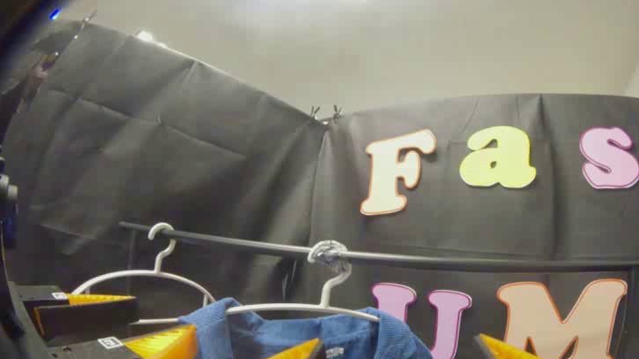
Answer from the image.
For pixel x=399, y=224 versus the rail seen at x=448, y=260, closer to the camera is the rail seen at x=448, y=260.
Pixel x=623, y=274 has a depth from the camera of 13.1 inches.
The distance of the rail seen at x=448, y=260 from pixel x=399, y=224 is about 21.2 inches.
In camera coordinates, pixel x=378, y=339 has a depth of 12.0 inches.
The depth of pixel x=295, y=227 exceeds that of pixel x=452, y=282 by 15.3 inches.
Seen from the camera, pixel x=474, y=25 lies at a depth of 38.0 inches.
